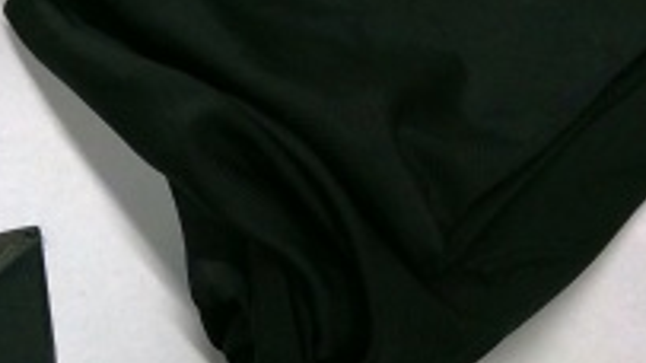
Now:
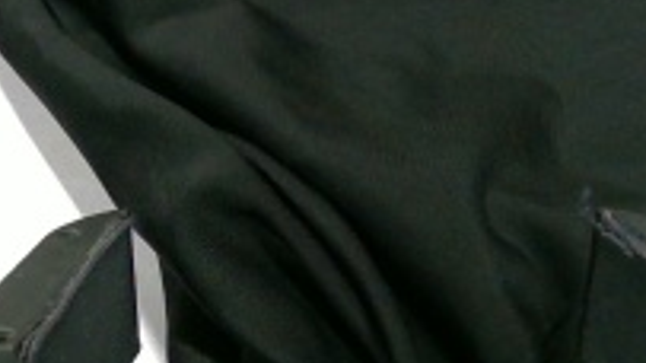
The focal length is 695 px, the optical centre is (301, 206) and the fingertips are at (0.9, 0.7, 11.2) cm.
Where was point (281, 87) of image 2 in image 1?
[247, 48]
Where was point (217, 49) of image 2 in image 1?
[193, 21]
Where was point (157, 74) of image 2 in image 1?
[150, 40]
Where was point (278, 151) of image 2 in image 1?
[252, 96]
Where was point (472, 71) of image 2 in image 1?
[393, 49]
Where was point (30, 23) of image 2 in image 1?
[48, 23]
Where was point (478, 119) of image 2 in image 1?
[398, 81]
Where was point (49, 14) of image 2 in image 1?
[61, 13]
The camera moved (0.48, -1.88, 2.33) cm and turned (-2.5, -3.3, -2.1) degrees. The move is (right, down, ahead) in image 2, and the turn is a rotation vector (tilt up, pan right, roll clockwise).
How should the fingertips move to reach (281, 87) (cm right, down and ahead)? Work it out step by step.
In image 1: (247, 48)
Lens distortion: small
With the camera's turn undone = (247, 48) rotated by (2.5, 3.3, 2.1) degrees = (293, 15)
Parallax in y = 15 - 87 = -72 px
Pixels from centre = 15 - 206 = -191 px
Depth = (focal length * move down - pixels from centre * move ahead) / parallax = (695 * (-1.88) - (-191) * 2.33) / (-72) = (-1306.6 - (-445.03)) / (-72) = -861.57 / (-72) = 12.0 cm
Right of the camera = (x - centre x) * depth / focal length = (281 - 301) * 12.0 / 695 = -0.3 cm
Down from the camera = (y - centre y) * depth / focal length = (87 - 206) * 12.0 / 695 = -2.1 cm
Offset = (right, down, depth) - fingertips = (-0.3, -2.1, 12.0) - (0.9, 0.7, 11.2) = (-1.2, -2.8, 0.8) cm
Between the fingers? no
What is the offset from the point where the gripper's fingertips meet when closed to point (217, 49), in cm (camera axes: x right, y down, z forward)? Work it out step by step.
In image 1: (193, 21)
Lens distortion: small
With the camera's turn undone = (193, 21) rotated by (2.5, 3.3, 2.1) degrees = (240, -14)
Parallax in y = -14 - 49 = -63 px
Pixels from centre = -14 - 206 = -220 px
Depth = (focal length * move down - pixels from centre * move ahead) / parallax = (695 * (-1.88) - (-220) * 2.33) / (-63) = (-1306.6 - (-512.6)) / (-63) = -794 / (-63) = 12.6 cm
Right of the camera = (x - centre x) * depth / focal length = (217 - 301) * 12.6 / 695 = -1.5 cm
Down from the camera = (y - centre y) * depth / focal length = (49 - 206) * 12.6 / 695 = -2.8 cm
Offset = (right, down, depth) - fingertips = (-1.5, -2.8, 12.6) - (0.9, 0.7, 11.2) = (-2.4, -3.5, 1.4) cm
Between the fingers? no
